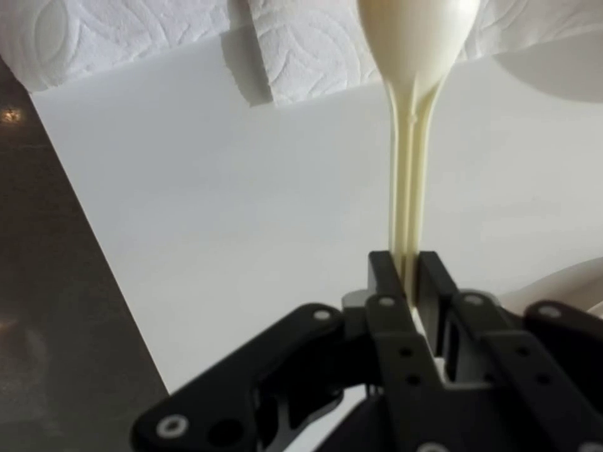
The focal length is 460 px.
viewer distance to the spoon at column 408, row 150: 14.7 cm
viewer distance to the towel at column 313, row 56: 19.6 cm
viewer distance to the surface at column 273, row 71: 19.8 cm
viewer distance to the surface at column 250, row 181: 22.8 cm
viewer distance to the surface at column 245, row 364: 10.2 cm
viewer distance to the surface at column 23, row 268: 115.7 cm
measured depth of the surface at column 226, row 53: 19.9 cm
